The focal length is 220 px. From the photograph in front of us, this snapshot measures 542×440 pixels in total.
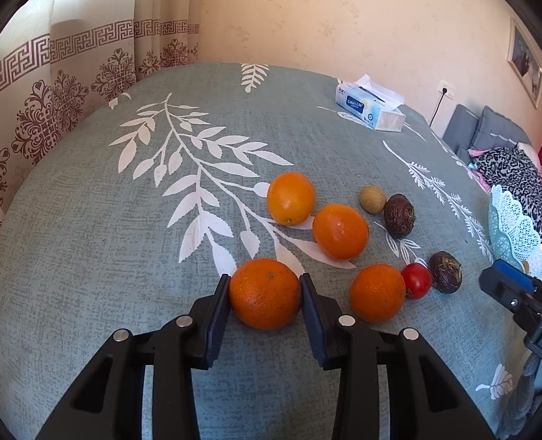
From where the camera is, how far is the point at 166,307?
110 millimetres

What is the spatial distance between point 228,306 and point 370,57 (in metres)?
1.31

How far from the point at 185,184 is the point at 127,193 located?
55mm

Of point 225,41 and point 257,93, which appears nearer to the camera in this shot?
point 257,93

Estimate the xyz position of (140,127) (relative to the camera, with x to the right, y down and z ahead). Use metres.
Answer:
(-0.164, -0.119, 0.222)

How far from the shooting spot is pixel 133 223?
5.63 inches

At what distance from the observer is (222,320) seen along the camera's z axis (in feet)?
0.29

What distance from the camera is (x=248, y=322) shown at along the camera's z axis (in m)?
0.10

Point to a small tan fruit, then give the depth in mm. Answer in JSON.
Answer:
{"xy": [372, 200], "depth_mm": 181}

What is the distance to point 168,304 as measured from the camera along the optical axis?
11.1 cm

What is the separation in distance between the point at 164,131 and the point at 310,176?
180 mm

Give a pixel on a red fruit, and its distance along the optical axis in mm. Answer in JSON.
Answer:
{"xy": [415, 281], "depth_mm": 129}

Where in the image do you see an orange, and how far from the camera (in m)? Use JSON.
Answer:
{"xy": [265, 293], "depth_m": 0.099}

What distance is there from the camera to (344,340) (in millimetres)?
68

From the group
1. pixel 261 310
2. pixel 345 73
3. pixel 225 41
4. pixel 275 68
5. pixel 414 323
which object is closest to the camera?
pixel 261 310

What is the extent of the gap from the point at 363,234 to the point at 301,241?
46mm

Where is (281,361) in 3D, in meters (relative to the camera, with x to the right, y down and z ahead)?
(0.006, 0.077, 0.101)

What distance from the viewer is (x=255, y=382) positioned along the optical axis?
0.09 m

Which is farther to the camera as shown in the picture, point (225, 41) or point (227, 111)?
point (225, 41)

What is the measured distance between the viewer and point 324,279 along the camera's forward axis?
0.14 m
